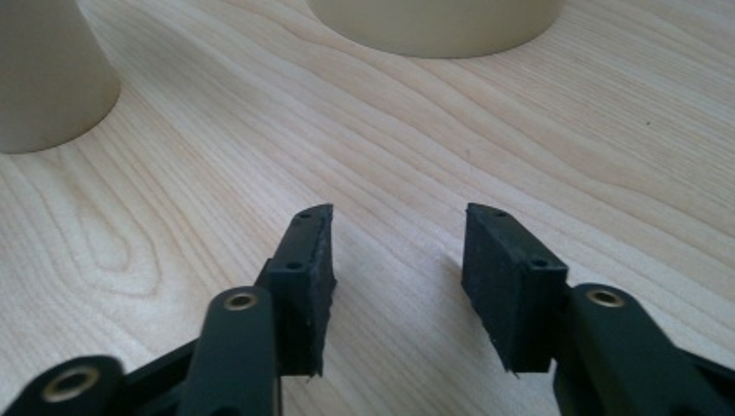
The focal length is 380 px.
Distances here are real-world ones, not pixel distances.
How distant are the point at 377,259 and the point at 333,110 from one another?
6.4 centimetres

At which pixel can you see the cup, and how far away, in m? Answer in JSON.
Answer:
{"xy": [44, 78], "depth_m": 0.121}

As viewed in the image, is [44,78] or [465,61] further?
[465,61]

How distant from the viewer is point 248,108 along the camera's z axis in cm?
14.6

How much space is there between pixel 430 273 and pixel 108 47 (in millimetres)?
172

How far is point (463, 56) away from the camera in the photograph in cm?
16.0

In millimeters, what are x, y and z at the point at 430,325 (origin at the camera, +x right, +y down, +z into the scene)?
(17, 32, 102)

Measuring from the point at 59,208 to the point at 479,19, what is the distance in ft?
0.538

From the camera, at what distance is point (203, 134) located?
13.9cm

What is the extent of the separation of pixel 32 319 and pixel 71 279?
1.3 cm

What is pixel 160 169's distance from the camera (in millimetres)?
131

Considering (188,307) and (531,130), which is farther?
(531,130)

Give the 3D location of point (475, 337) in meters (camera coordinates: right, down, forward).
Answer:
(0.029, 0.035, 0.101)

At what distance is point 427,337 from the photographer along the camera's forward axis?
0.330 feet

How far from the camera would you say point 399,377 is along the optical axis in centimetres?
9.5

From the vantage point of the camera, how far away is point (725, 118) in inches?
5.60

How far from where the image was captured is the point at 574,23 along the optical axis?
175 millimetres

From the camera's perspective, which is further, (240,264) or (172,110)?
(172,110)
